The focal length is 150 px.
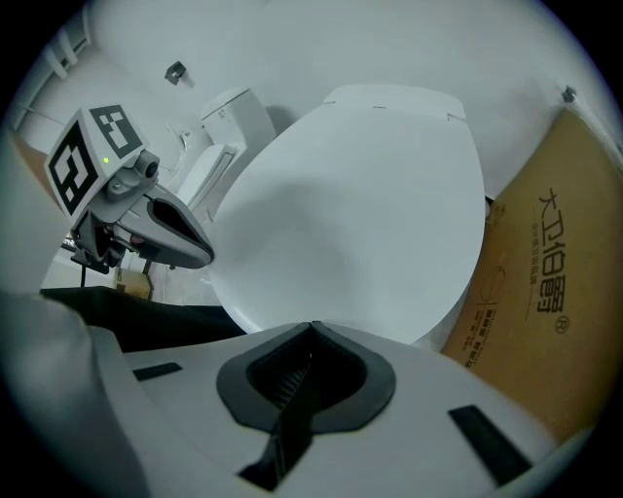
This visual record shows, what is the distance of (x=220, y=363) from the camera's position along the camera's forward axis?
1.95 inches

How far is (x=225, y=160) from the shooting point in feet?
1.85

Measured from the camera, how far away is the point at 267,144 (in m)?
0.67

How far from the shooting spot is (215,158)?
542 mm

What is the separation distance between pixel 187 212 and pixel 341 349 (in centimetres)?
21.6

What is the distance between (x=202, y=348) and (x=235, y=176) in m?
0.80

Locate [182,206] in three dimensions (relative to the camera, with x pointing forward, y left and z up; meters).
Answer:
(0.145, 0.163, 0.056)

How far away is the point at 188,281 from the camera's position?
1.05m

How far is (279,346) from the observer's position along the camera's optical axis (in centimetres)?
7.0

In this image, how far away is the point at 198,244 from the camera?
0.464 feet

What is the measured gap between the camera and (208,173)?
1.727 feet

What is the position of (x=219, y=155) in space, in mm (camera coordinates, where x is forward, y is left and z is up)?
(538, 427, 441)

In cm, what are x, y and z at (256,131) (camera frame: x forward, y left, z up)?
(58.4, 27.8, 59.0)

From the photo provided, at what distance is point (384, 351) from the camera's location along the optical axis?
0.06 metres
